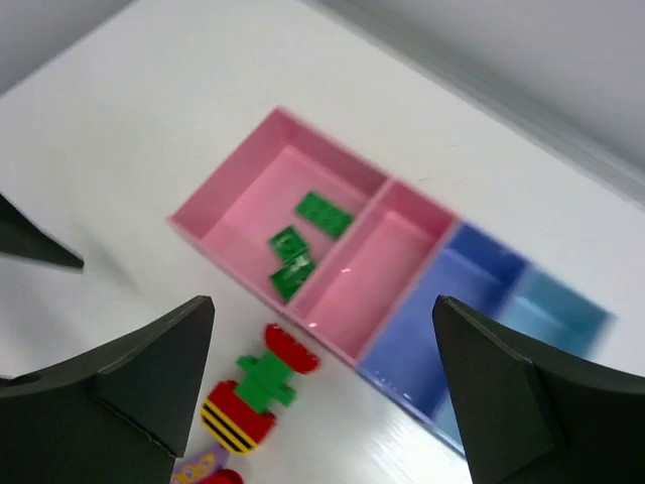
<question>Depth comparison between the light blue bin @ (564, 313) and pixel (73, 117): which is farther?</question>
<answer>Pixel (73, 117) is further away.</answer>
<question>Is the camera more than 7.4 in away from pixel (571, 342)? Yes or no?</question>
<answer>Yes</answer>
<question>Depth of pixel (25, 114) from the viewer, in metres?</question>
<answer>That's 0.519 m.</answer>
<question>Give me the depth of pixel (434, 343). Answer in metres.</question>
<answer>The camera is 0.390 m from pixel (434, 343).</answer>
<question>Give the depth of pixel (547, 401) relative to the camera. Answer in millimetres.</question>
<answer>The depth is 73 mm.</answer>
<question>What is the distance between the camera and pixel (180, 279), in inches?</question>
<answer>Looks like 16.9 in.</answer>
